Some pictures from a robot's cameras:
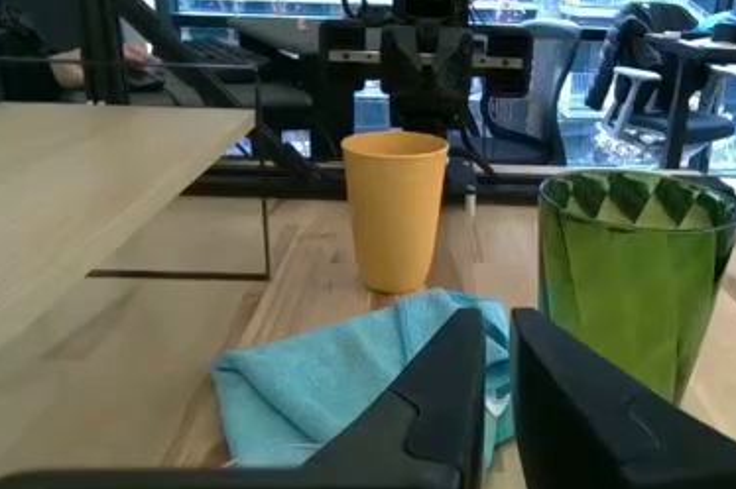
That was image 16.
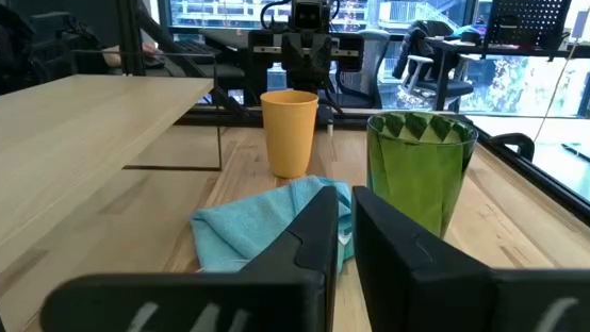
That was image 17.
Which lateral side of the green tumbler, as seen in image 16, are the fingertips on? left
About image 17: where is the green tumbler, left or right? right
